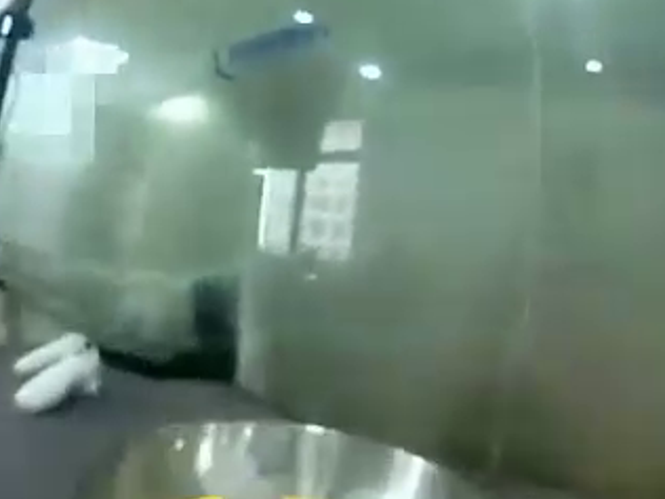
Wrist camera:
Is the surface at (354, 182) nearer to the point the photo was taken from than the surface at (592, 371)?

No.

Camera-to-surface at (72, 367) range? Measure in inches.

17.4 in.

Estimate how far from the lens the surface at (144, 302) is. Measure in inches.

31.9 in.

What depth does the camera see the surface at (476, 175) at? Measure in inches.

18.9 in.

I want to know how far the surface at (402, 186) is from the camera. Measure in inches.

20.9 in.

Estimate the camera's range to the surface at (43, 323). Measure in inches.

44.7 in.

